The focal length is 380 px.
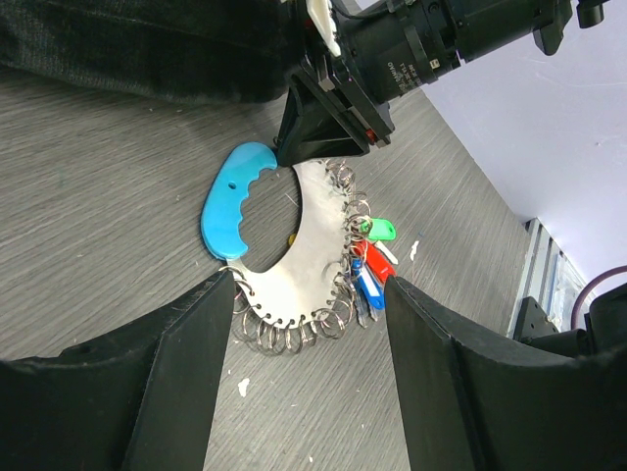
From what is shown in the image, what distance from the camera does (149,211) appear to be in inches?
9.61

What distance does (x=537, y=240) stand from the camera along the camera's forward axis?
617 millimetres

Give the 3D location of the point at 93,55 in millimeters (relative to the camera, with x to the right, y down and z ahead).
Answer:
(-119, -98, 206)

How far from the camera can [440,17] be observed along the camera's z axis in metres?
0.209

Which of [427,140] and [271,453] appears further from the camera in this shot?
[427,140]

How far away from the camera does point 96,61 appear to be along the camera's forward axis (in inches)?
8.20

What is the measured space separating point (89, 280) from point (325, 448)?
0.177 metres

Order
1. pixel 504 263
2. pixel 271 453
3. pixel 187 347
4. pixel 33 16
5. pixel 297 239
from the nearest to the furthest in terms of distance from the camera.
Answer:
pixel 187 347
pixel 33 16
pixel 271 453
pixel 297 239
pixel 504 263

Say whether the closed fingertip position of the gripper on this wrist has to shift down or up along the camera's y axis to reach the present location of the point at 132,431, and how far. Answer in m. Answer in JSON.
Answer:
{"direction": "down", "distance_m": 0.018}

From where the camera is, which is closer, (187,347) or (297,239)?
(187,347)

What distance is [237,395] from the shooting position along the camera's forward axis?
0.228m

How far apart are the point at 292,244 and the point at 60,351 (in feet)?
0.538

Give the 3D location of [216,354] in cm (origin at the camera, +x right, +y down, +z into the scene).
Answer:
(-3.2, 3.8, 12.3)

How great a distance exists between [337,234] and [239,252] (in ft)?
0.326

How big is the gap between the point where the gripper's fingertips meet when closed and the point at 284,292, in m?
0.128

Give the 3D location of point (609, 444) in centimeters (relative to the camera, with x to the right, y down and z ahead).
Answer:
(3.3, 2.3, 4.2)

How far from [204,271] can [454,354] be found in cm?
19.9

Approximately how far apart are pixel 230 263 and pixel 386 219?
0.596ft

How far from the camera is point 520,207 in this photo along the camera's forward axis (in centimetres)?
66.3

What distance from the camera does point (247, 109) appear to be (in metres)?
0.337

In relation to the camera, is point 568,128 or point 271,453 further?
point 568,128

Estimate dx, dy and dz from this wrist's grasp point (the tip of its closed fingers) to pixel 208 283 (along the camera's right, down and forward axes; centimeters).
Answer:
(-3.3, -0.2, -2.0)

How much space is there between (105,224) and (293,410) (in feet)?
0.534

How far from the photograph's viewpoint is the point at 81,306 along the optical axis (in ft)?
0.655

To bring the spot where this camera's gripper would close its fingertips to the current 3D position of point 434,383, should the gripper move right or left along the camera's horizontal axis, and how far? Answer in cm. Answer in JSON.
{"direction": "right", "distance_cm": 3.1}

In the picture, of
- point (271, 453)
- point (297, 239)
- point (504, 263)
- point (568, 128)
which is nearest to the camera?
point (271, 453)

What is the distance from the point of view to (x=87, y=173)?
9.07 inches
